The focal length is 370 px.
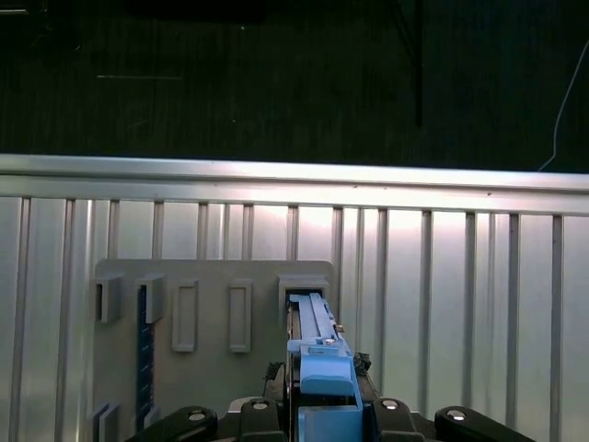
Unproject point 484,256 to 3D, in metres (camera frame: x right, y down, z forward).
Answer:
(0.172, 0.027, 0.325)

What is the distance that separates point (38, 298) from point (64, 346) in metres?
0.048

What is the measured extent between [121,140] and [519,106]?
1.268 metres

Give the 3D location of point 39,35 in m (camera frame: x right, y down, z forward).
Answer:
(-0.800, -0.600, 1.137)

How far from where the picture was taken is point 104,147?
1.133m

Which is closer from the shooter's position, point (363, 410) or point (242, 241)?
point (363, 410)

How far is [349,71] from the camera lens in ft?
3.768

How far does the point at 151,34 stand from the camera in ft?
3.741

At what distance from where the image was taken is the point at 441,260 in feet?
1.066

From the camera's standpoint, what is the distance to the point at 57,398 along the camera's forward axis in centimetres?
31.4

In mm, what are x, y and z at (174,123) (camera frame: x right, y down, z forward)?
(-371, -320, 1137)

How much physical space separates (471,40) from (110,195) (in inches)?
49.53

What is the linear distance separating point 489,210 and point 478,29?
112.7 centimetres

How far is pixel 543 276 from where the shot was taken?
12.79 inches

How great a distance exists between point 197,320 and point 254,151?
887 millimetres

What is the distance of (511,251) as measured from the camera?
32.7cm

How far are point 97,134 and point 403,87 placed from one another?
0.976 m

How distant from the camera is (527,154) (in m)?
1.157

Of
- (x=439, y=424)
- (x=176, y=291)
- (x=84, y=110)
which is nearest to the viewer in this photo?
(x=439, y=424)

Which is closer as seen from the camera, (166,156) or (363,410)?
(363,410)

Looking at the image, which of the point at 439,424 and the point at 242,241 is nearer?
the point at 439,424

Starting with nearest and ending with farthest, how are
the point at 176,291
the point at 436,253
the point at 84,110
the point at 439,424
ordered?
the point at 439,424
the point at 176,291
the point at 436,253
the point at 84,110

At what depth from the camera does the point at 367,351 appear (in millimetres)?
321
